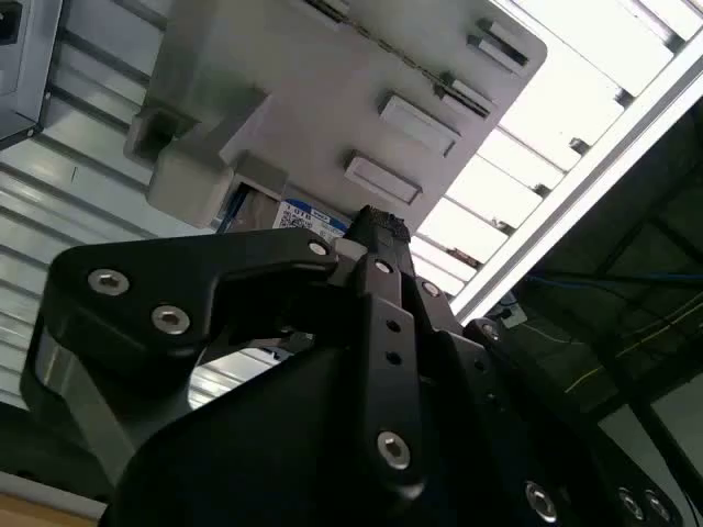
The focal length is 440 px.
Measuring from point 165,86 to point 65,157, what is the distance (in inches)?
4.13

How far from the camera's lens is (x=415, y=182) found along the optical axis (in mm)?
322

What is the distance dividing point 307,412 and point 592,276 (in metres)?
1.33

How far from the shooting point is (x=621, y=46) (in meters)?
0.28

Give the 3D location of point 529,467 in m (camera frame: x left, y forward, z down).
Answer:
(-0.030, 0.072, 0.034)

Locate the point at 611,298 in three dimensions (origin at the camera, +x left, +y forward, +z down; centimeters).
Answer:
(-83.1, 137.3, 11.6)

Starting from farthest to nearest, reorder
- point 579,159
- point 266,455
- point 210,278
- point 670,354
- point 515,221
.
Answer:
point 670,354, point 515,221, point 579,159, point 210,278, point 266,455

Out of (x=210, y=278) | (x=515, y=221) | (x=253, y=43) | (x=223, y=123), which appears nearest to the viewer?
(x=210, y=278)

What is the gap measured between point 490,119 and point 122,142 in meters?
0.26

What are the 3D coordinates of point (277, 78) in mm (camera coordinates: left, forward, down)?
(47, 286, -121)

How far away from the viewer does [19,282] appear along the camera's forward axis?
1.278 ft

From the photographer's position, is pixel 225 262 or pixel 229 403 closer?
pixel 229 403

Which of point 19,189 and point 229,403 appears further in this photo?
point 19,189

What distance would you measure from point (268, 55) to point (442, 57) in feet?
0.36

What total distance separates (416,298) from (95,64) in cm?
29.1

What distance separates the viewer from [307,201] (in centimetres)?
32.3

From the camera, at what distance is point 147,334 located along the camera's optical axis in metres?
0.07

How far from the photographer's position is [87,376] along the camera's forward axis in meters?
0.07

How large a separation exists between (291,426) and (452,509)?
0.03 meters

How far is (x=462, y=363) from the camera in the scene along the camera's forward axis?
92mm

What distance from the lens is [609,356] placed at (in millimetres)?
1473

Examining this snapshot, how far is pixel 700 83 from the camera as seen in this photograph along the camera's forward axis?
0.29m

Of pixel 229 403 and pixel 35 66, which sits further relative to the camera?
pixel 35 66
